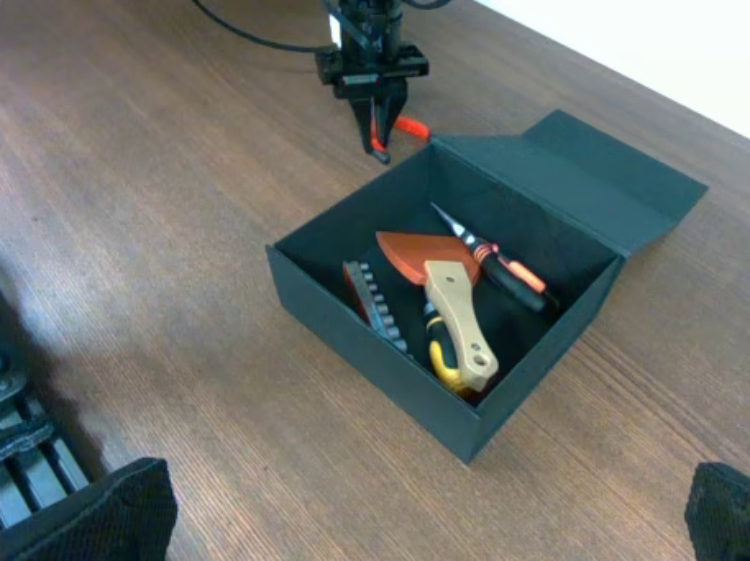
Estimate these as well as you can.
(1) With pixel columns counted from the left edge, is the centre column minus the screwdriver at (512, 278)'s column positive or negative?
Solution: negative
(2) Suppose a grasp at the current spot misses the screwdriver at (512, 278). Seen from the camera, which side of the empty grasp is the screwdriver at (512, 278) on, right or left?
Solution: right
